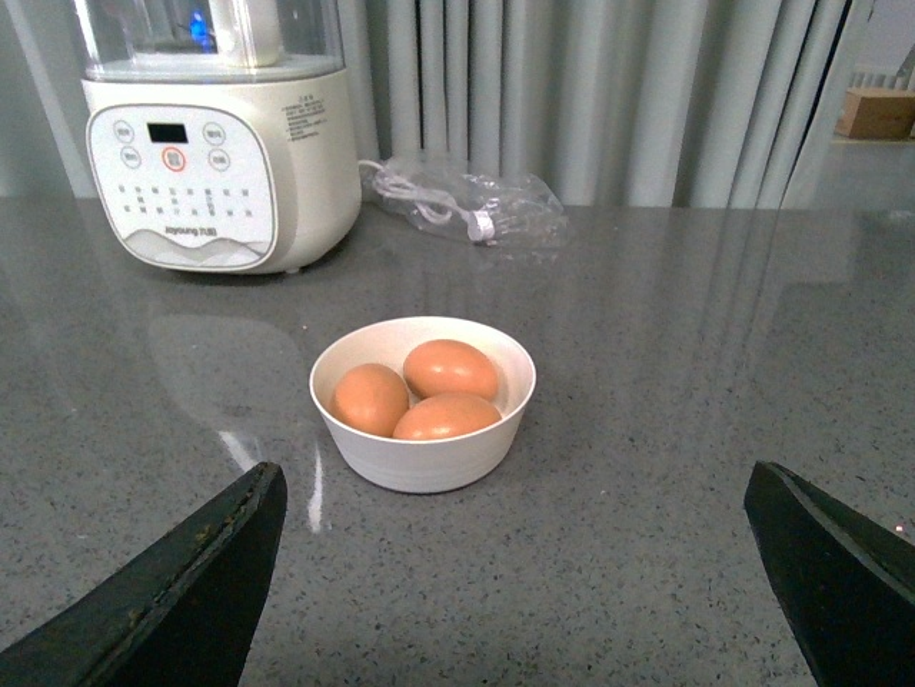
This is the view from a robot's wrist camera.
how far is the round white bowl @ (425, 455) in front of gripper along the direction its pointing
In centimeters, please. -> Approximately 13 centimeters.
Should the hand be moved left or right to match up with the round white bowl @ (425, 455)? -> Going by the photo, left.
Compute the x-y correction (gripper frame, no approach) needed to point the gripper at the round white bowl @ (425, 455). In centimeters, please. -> It's 2 centimeters left and 10 centimeters down in the gripper's frame.
